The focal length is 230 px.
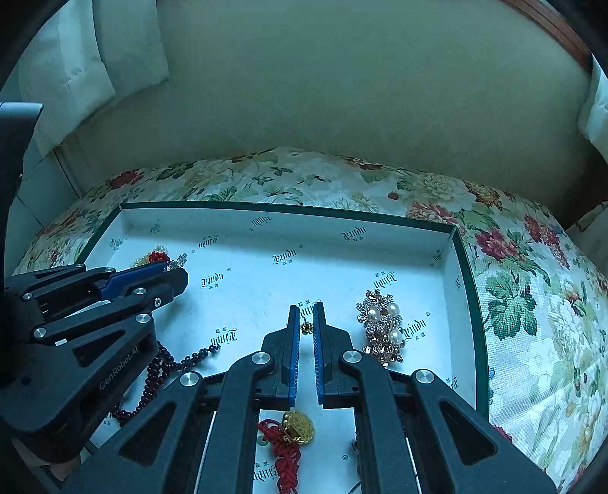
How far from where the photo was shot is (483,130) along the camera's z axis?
10.63 inches

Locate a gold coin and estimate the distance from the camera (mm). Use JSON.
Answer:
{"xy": [293, 433], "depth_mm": 95}

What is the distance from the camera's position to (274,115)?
0.33 metres

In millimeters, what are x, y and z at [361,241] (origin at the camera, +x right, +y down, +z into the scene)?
(41, -10, 173)

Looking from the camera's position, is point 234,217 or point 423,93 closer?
point 234,217

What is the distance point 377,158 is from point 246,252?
0.962 ft

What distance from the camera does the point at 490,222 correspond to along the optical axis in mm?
228

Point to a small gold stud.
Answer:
(306,328)

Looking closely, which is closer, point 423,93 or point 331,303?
point 331,303

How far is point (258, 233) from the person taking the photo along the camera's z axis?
0.611 feet

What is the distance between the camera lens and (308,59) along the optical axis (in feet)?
0.82

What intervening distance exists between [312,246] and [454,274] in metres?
0.11

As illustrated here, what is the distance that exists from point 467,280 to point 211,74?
42.7cm

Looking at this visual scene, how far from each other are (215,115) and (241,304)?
0.34m

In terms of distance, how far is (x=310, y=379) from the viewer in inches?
4.81

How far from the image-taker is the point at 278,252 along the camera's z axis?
18.3cm

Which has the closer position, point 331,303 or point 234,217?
point 331,303

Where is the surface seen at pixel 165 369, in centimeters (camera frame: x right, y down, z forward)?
(-9.0, 7.3, 11.6)

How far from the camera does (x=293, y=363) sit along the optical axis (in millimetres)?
78
